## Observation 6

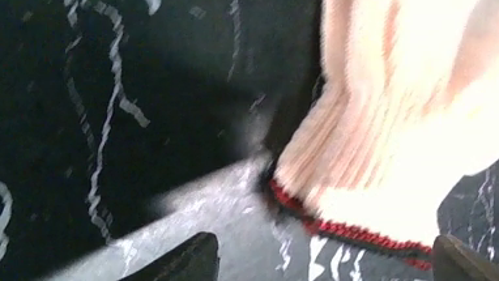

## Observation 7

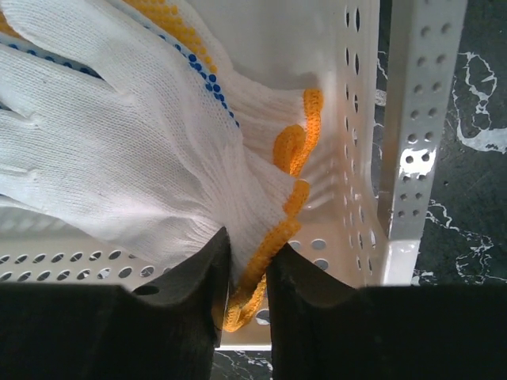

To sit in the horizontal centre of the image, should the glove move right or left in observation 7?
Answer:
Right
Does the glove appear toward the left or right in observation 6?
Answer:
Right
